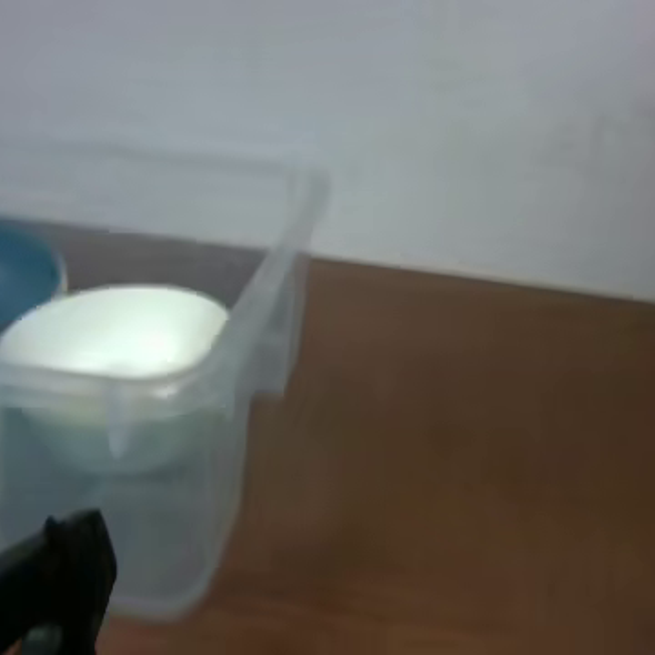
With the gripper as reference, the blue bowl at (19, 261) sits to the left.
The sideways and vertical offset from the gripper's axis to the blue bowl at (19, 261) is 10.7in to the left and 2.4in down.
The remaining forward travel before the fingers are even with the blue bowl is 12.9in.
